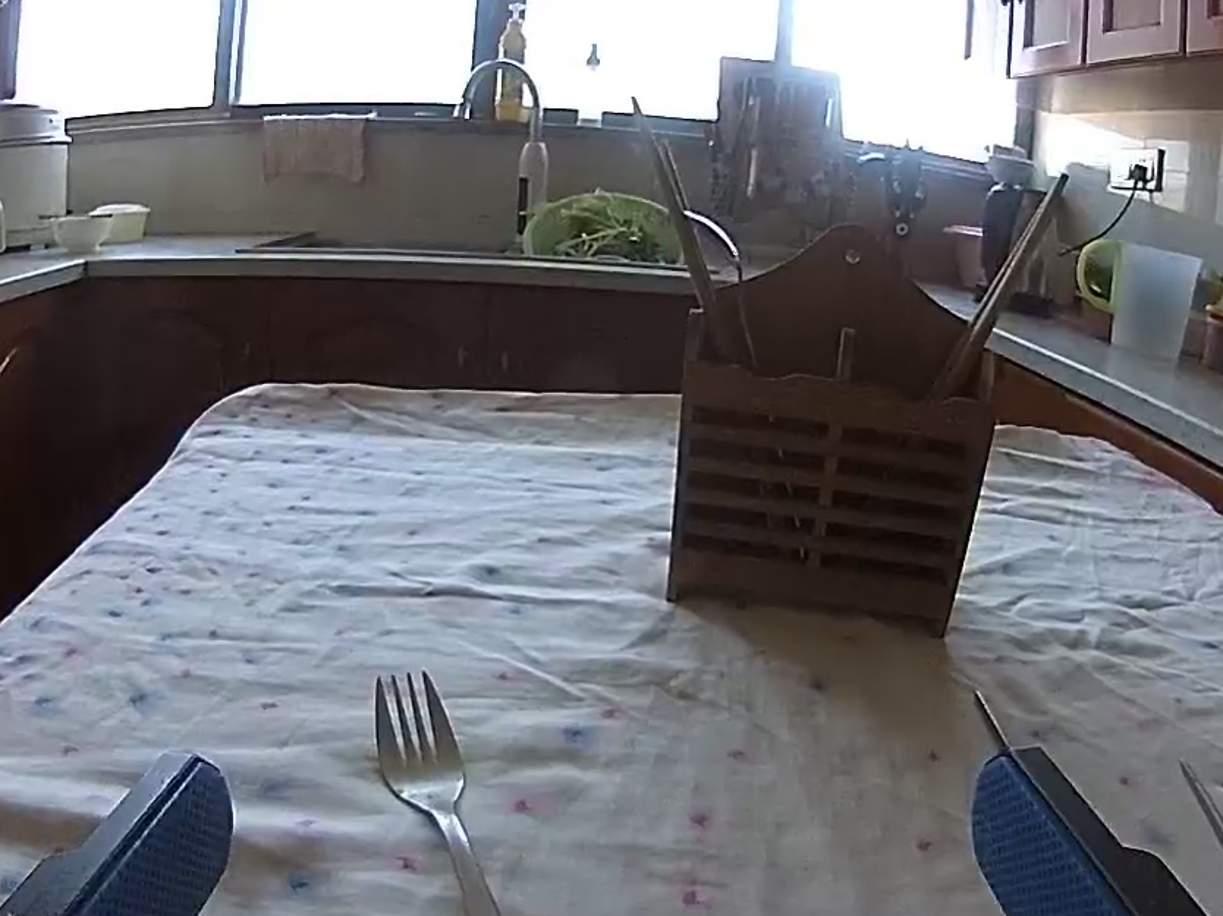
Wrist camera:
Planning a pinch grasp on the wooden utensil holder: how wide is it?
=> 14.2 centimeters
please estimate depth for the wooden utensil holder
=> 40.3 centimeters
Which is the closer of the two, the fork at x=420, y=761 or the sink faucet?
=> the fork
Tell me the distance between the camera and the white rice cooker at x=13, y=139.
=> 139.3 centimeters
